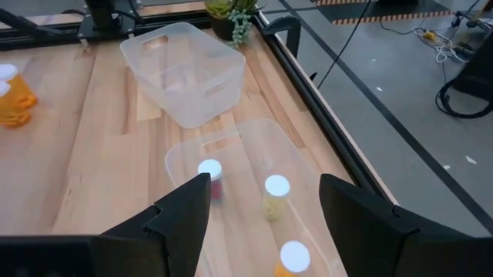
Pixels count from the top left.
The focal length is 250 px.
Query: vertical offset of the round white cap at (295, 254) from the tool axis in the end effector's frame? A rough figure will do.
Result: Down by 12 centimetres.
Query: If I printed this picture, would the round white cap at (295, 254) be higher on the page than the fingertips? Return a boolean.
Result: False.
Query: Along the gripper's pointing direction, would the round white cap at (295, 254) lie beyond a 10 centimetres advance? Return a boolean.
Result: False
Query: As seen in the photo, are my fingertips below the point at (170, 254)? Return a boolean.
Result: False.
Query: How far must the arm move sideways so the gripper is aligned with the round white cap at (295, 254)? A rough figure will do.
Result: Right by 3 centimetres.
